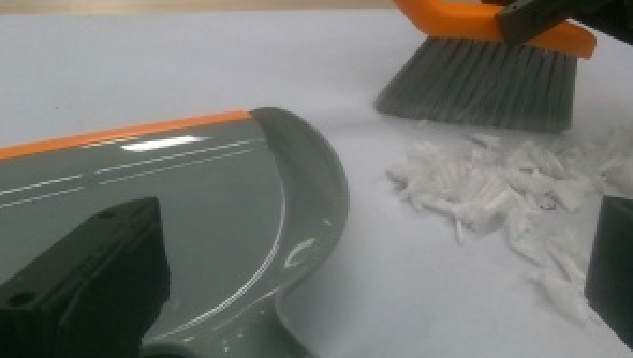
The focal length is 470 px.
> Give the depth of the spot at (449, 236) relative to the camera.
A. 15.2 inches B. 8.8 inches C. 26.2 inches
B. 8.8 inches
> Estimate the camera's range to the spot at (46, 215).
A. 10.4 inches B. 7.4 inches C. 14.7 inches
B. 7.4 inches
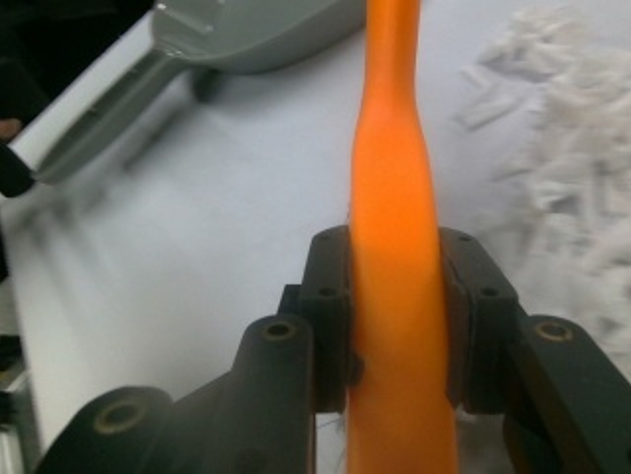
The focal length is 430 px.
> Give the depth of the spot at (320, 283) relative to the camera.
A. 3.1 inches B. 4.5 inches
A. 3.1 inches
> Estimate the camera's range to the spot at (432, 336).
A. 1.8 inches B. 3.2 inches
B. 3.2 inches
